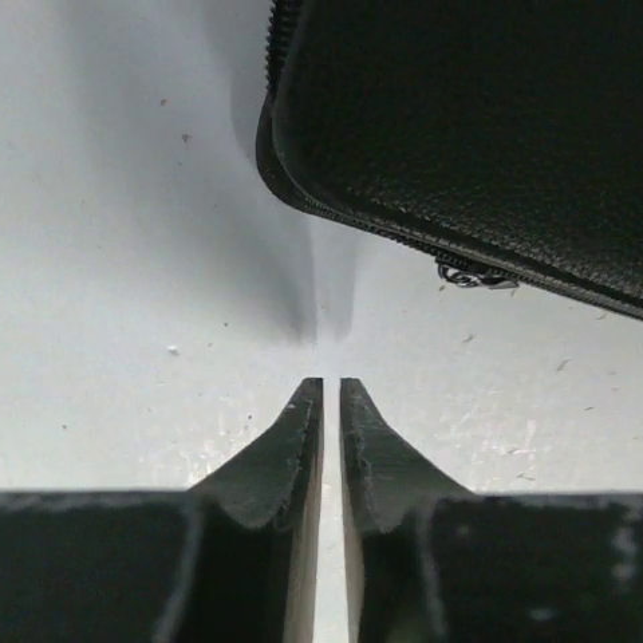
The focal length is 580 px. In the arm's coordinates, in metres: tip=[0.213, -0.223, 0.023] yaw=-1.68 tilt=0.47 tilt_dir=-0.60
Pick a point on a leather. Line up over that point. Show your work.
Leather: pixel (642, 148)
Going straight down, the gripper lands at: (318, 367)
Gap right in the image ~ 0.068 m
Gap up in the image ~ 0.062 m
Image right, in the arm's axes = (cos(yaw), sin(yaw)) = (cos(-1.68), sin(-1.68)) = (-0.109, -0.994)
Image up, in the arm's axes = (-sin(yaw), cos(yaw)) = (0.994, -0.109)
Move = gap right * image right + gap up * image up = 0.068 * (-0.109, -0.994) + 0.062 * (0.994, -0.109) = (0.054, -0.074) m
New position = tip + move = (0.213, -0.223) + (0.054, -0.074) = (0.267, -0.297) m
Distance to move = sqrt(0.054**2 + (-0.074)**2) = 0.092 m
Lined up already (within 0.02 m)? 0.092 >= 0.02, so no
